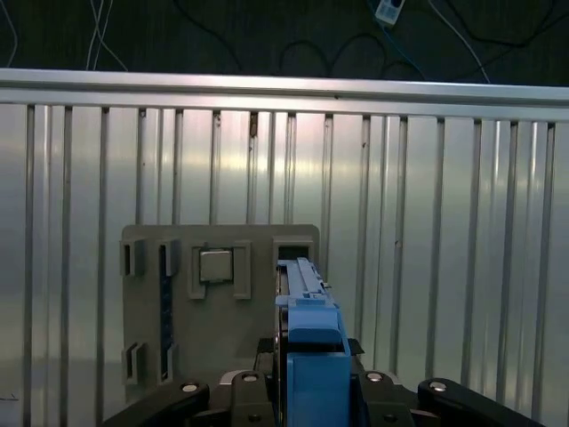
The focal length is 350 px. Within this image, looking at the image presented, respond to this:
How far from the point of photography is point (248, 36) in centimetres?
120.7

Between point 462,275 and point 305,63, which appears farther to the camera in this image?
point 305,63

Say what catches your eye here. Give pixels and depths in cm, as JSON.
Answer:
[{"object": "grey stand", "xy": [179, 294], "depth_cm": 37.0}, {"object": "small chip", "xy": [214, 265], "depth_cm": 36.0}]

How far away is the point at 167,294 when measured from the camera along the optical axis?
1.173 ft

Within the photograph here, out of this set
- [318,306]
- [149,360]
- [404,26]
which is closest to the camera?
[318,306]

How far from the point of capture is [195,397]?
103 millimetres

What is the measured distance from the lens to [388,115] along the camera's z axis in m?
0.38

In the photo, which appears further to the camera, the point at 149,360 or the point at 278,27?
the point at 278,27

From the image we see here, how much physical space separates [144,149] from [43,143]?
0.11m

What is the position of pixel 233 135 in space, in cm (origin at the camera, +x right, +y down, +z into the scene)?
(-5.3, -8.8, 37.5)

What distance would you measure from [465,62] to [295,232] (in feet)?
3.90

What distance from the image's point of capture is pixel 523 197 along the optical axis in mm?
376

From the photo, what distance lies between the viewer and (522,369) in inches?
14.99

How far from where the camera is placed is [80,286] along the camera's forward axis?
1.239 feet

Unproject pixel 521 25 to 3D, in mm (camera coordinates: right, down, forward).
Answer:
(831, -674, 1215)

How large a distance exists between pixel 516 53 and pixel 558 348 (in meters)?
1.22

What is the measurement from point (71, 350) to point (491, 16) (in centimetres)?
152.4

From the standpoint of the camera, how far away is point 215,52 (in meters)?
1.21
